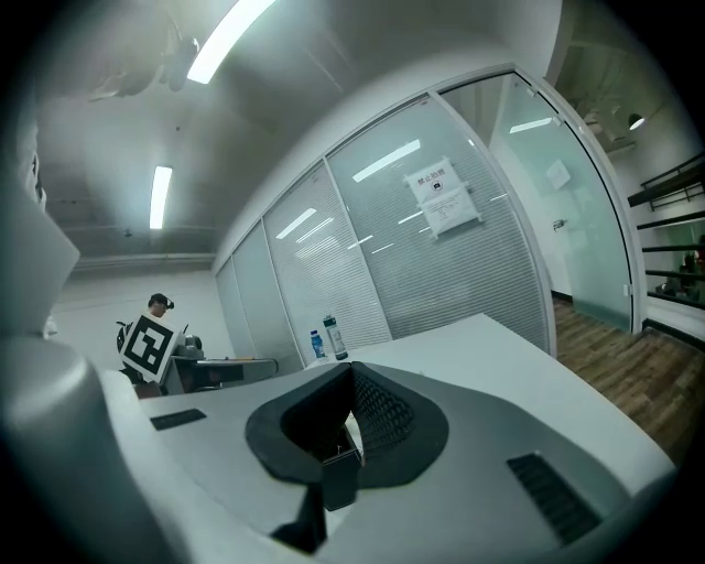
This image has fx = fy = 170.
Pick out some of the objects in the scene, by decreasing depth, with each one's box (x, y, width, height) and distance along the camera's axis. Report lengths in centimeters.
- ceiling light: [352, 140, 68, 43], 99.3 cm
- white paper sign: [405, 159, 59, 45], 99.0 cm
- white paper sign: [421, 187, 58, 48], 96.4 cm
- clear water bottle: [311, 330, 14, 28], 92.4 cm
- clear water bottle: [323, 315, 25, 45], 90.2 cm

